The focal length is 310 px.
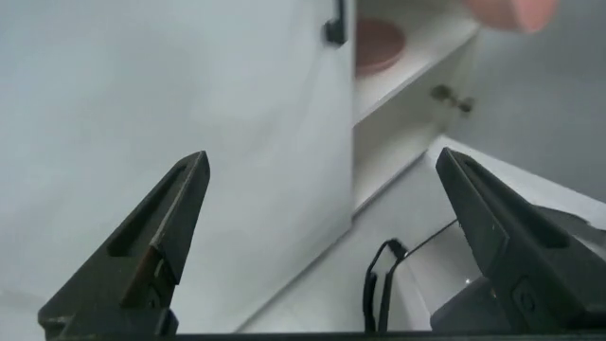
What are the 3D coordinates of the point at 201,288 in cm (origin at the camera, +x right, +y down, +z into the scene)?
(-13.2, 15.2, 41.7)

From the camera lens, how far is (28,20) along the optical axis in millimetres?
145

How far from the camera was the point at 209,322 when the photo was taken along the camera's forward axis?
509mm

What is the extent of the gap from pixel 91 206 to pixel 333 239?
52.5cm

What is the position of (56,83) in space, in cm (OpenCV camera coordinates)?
(-13.2, -4.9, 16.7)

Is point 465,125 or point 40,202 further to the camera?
point 465,125

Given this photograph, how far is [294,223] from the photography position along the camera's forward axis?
19.49 inches

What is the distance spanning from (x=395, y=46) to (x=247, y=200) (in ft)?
1.185

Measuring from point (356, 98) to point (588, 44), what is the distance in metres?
0.379

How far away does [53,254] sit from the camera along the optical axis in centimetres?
23.2

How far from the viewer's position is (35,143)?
0.585 ft

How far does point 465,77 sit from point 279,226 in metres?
0.521

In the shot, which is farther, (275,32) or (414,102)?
(414,102)

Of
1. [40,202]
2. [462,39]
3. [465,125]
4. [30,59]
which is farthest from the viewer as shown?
[465,125]

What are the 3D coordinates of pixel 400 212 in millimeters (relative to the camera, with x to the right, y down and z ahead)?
(257, 96, 800)

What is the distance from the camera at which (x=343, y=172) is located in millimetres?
509

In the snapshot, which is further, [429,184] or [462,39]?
[429,184]

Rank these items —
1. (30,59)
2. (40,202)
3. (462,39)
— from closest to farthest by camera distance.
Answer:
(30,59)
(40,202)
(462,39)

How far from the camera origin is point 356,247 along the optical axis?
0.756 meters

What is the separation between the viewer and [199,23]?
0.199 m

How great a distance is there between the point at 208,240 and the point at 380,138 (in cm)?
54.9

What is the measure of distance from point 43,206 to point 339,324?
604 millimetres

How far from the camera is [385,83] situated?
0.497m
